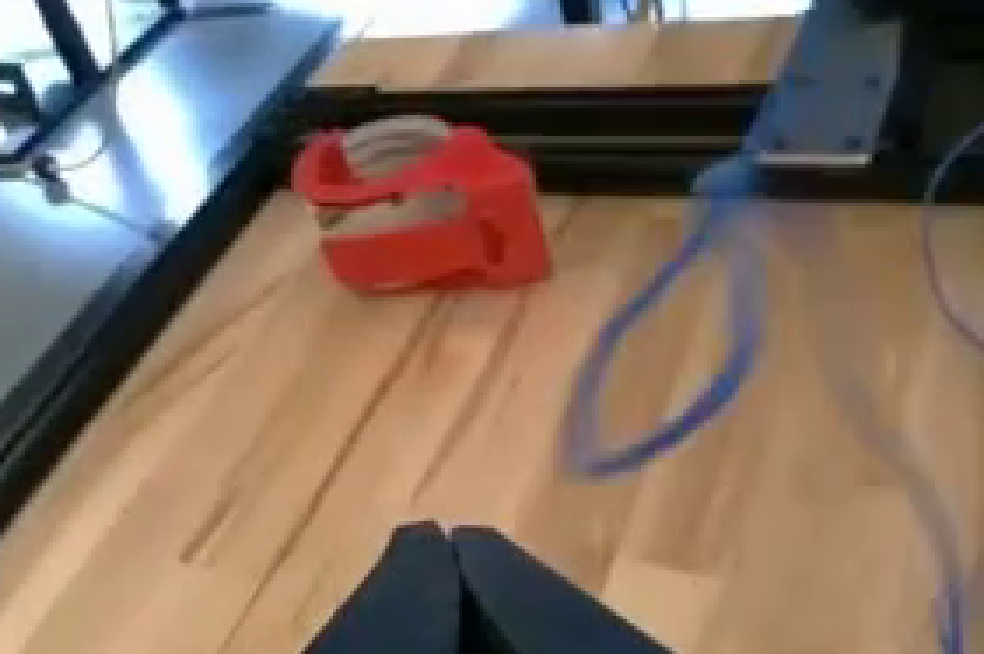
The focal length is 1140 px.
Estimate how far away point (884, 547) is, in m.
0.383
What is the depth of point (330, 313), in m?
0.575
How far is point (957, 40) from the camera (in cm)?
46.8
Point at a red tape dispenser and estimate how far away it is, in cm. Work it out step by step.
Pixel: (414, 190)
Endpoints: (318, 209), (535, 198)
Apparent size = √((535 − 318)² + (209 − 198)²) = 217 px
Real size ≈ 10.6 cm
Depth = focal length × real size / apparent size = 1140 × 10.6 / 217 = 55.7 cm
